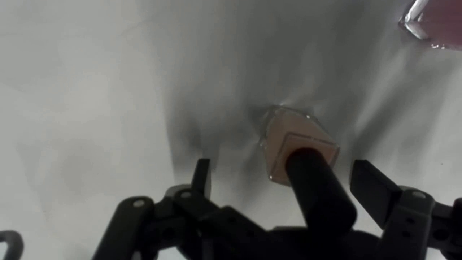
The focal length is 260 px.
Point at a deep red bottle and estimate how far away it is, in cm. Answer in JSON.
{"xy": [440, 25], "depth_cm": 11.3}
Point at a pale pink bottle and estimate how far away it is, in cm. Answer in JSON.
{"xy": [288, 124], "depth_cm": 13.0}
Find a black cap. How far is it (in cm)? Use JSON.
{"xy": [321, 194], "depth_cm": 9.4}
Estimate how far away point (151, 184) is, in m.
0.177
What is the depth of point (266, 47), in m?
0.143
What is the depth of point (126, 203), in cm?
10.6
